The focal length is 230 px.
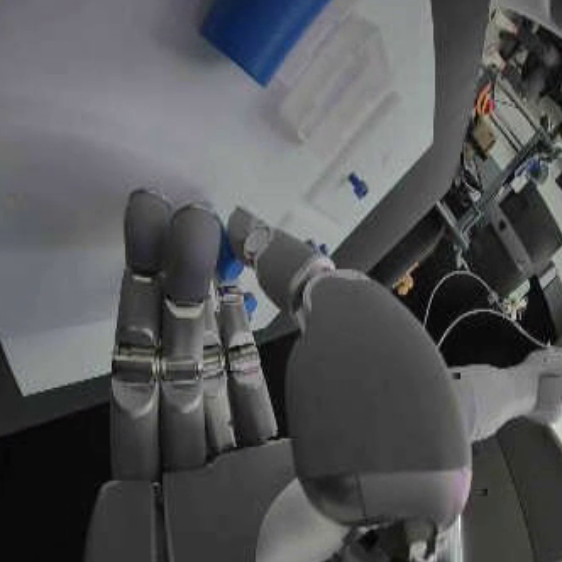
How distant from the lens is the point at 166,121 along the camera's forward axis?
0.08m

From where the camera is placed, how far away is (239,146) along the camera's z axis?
0.12m

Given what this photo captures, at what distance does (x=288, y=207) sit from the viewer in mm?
198

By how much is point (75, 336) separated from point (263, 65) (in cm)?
18.3

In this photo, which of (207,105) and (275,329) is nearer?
(207,105)

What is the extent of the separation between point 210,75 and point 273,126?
0.05 meters

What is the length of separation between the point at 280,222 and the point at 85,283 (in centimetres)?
16.0

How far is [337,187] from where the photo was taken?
212 mm

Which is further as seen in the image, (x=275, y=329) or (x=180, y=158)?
(x=275, y=329)

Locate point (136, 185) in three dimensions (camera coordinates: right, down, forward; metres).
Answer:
(-0.068, -0.038, 0.092)

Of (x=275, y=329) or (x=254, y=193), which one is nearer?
(x=254, y=193)

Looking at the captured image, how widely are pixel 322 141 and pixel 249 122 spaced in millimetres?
65

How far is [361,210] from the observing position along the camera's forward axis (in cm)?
30.4

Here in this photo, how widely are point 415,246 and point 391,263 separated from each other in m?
0.19

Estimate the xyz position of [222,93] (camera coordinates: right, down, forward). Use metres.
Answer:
(-0.027, -0.071, 0.093)

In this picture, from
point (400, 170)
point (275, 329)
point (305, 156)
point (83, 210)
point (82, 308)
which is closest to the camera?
point (83, 210)

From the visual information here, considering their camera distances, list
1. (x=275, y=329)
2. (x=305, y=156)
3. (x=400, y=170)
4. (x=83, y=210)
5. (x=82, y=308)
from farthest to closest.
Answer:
(x=275, y=329)
(x=400, y=170)
(x=305, y=156)
(x=82, y=308)
(x=83, y=210)

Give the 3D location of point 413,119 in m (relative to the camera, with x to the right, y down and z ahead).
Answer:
(0.136, -0.137, 0.193)

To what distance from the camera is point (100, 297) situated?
4.73 inches

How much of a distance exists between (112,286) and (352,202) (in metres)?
0.25

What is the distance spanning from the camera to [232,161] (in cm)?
12.4

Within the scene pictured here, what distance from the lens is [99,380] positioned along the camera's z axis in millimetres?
206

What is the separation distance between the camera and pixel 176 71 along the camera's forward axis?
0.07m
